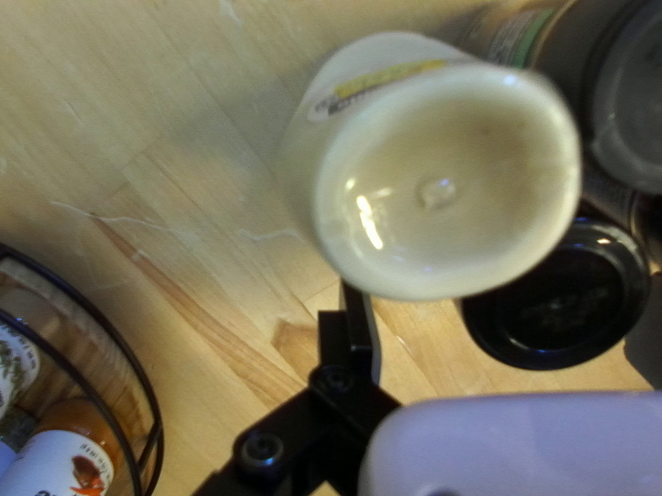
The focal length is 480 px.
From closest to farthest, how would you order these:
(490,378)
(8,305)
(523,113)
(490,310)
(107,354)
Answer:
(523,113), (490,310), (8,305), (107,354), (490,378)

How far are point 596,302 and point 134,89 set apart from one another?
0.19m

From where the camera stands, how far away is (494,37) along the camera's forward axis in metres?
0.15

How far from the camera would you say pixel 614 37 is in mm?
95

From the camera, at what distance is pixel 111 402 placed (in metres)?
0.23

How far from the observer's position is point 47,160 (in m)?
0.21

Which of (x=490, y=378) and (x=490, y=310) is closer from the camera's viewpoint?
(x=490, y=310)

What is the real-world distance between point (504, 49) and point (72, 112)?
0.570 ft

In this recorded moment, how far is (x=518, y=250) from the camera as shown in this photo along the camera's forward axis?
3.33 inches

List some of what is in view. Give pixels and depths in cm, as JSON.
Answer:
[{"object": "pale bottle", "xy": [447, 183], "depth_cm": 8.1}, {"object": "black lid", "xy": [556, 299], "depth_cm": 12.1}]

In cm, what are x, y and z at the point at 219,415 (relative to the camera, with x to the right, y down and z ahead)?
(-6.4, 9.7, 27.2)

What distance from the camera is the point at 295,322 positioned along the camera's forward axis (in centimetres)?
24.8

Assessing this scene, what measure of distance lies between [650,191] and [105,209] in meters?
0.21

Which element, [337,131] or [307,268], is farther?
[307,268]

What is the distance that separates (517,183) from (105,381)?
0.22 metres

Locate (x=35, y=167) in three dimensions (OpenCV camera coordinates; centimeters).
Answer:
(-13.6, -3.7, 21.4)

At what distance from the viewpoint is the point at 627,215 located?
12.6cm

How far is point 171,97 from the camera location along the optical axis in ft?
0.67
